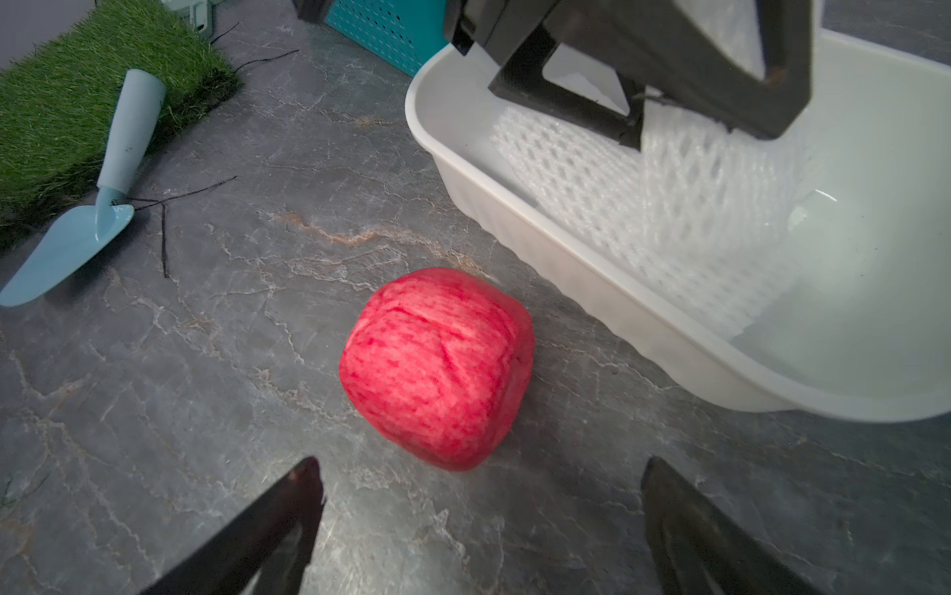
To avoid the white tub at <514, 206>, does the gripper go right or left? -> left
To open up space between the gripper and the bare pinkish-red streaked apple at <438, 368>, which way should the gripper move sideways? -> right
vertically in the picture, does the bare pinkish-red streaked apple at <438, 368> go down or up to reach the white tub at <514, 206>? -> up
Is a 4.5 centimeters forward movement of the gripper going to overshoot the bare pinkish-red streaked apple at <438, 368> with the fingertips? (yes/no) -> yes
